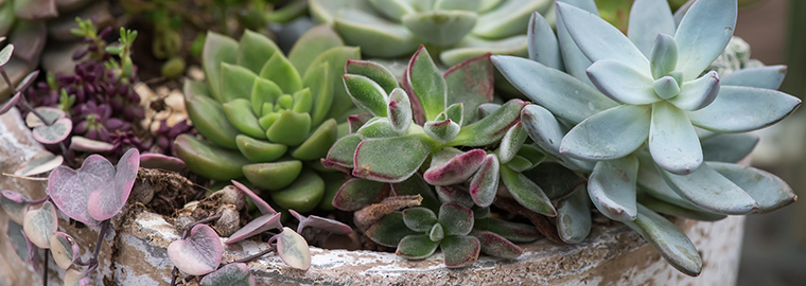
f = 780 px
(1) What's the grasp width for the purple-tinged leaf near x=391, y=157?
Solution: 0.020 m
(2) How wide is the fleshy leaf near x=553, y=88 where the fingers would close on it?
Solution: 0.018 m
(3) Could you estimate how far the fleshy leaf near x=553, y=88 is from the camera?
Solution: 0.363 m
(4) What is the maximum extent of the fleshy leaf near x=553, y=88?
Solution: 0.057 m
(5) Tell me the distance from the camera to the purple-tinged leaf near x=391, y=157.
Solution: 0.349 m
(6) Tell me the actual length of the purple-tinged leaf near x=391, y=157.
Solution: 0.038 m
